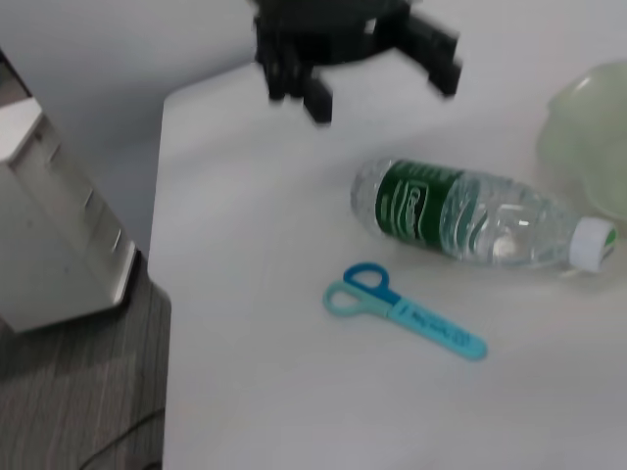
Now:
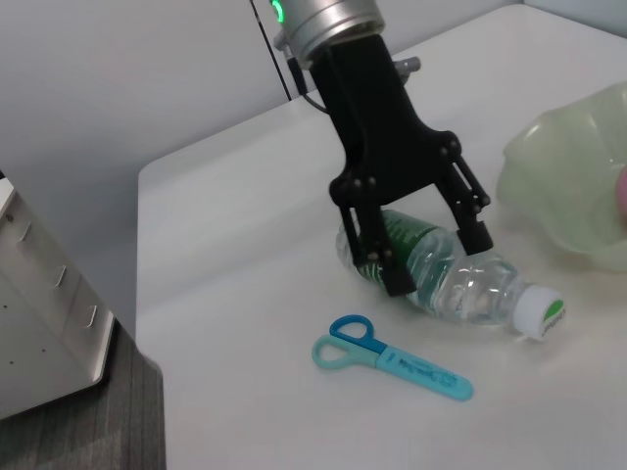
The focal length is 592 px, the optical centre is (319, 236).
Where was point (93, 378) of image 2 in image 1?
[113, 300]
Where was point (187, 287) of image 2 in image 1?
[204, 219]
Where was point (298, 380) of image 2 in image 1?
[306, 323]
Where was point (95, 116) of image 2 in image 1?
[124, 34]
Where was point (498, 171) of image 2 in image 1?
[539, 125]
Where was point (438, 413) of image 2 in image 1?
[446, 370]
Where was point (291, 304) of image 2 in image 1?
[307, 245]
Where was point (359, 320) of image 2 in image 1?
[374, 268]
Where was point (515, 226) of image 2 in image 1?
[551, 185]
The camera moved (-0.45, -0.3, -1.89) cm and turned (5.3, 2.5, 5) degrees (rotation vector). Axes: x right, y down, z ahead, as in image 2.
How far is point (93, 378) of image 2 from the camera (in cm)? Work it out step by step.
Match in image 1: (113, 300)
Lens distortion: small
With the camera's turn undone = (113, 300) rotated by (-5.3, -2.5, -5) degrees = (89, 377)
Parallax in x = 89 - 93 = -4 px, too small to triangulate
Estimated depth: about 164.6 cm
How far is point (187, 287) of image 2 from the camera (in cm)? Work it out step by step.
Match in image 1: (204, 219)
Lens distortion: small
With the camera's turn undone = (204, 219) rotated by (-5.3, -2.5, -5) degrees = (178, 285)
Parallax in x = 178 - 187 = -9 px, too small to triangulate
Estimated depth: about 57.0 cm
